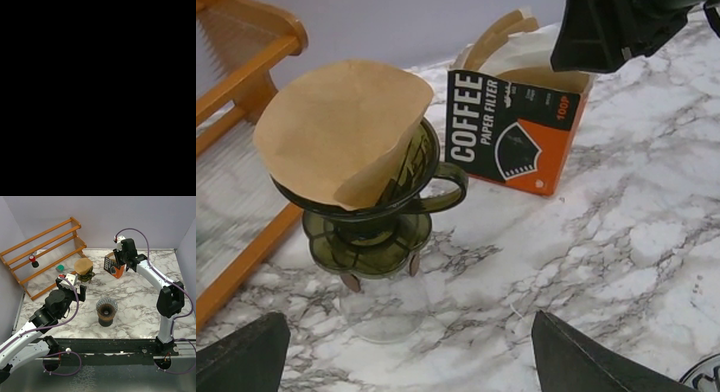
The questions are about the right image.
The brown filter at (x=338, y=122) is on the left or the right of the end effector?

Left, no doubt.

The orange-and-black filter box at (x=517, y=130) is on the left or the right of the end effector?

Right, no doubt.

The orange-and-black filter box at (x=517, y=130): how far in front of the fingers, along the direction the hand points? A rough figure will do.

Still 34 cm.

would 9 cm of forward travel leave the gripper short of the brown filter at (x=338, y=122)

yes

